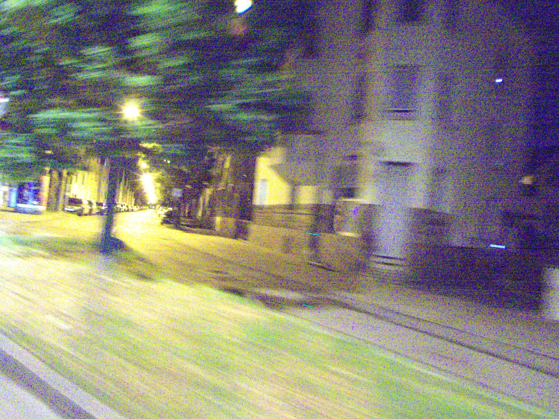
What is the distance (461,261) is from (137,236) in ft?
48.7

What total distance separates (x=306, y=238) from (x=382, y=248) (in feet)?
11.4

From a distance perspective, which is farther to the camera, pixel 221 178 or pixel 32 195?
pixel 221 178

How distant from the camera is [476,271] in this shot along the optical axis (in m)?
12.6

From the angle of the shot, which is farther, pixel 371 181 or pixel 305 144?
pixel 305 144

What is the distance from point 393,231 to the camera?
11044 mm

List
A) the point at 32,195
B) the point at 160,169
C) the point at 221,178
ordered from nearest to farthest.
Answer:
the point at 160,169 < the point at 32,195 < the point at 221,178

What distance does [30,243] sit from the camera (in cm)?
926

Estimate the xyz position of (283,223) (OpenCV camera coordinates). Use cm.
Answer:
(18, 64, 1589)

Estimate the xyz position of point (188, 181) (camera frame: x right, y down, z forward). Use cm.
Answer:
(-690, -205, 2678)

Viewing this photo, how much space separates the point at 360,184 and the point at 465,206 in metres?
3.95

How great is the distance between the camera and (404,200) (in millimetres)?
11001

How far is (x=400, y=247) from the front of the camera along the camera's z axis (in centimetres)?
1094

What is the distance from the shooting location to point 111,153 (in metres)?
5.22

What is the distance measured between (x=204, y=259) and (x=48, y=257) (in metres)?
5.08

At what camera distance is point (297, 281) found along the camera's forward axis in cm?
926

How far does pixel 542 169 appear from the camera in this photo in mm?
29412

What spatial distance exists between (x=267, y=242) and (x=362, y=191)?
728 cm

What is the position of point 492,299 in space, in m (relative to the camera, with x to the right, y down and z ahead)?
(6.09, 2.46, 9.55)

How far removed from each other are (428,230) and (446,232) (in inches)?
41.7

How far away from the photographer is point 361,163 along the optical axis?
11801mm

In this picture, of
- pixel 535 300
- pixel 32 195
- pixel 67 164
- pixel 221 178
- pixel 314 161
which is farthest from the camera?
pixel 221 178

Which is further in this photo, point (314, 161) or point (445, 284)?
point (314, 161)
